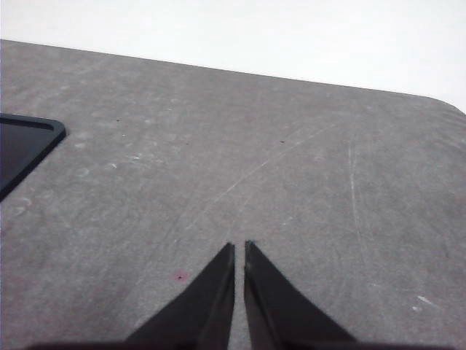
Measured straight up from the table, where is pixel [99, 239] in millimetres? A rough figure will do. 0
